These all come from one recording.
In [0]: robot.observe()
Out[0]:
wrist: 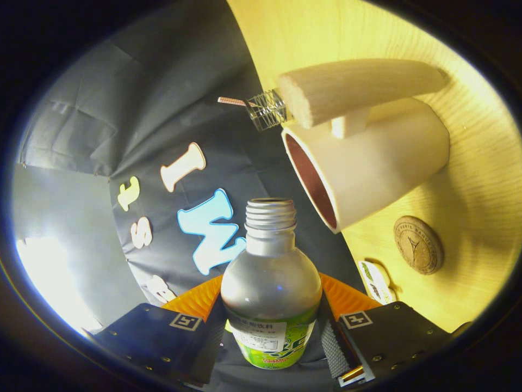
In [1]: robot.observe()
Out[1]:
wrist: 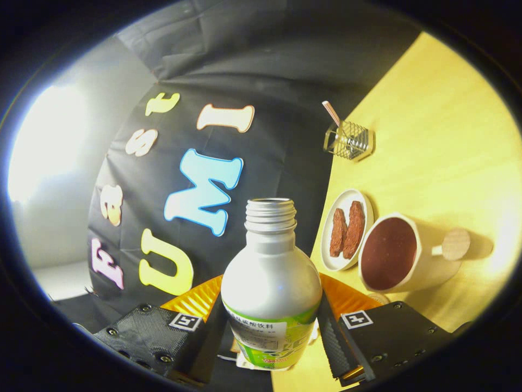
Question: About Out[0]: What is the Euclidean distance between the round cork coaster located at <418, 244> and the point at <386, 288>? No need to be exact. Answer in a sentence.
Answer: The distance is about 7 inches.

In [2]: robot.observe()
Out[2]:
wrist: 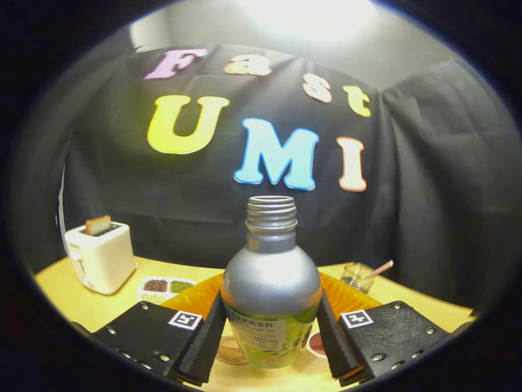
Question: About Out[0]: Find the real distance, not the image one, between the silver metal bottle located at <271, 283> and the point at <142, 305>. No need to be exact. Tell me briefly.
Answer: About 3 inches apart.

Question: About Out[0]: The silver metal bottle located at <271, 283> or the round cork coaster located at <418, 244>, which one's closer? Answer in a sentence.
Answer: The silver metal bottle is closer to the camera.

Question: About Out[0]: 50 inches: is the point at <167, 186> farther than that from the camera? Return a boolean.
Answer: false

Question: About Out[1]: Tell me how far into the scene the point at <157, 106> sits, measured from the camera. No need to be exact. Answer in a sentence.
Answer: The point at <157, 106> sits about 30 inches away.

